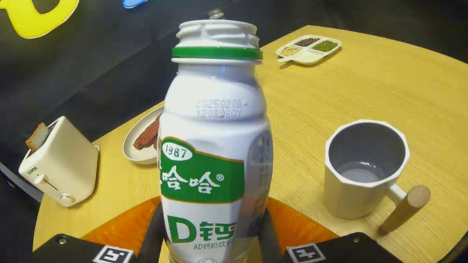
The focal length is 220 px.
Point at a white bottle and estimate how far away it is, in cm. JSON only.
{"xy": [214, 134], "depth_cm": 7.8}
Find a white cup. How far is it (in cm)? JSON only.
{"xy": [368, 153], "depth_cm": 18.6}
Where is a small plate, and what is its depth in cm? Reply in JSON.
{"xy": [149, 159], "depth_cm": 39.9}
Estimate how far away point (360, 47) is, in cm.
45.8
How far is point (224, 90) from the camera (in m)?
0.079
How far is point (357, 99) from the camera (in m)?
0.340
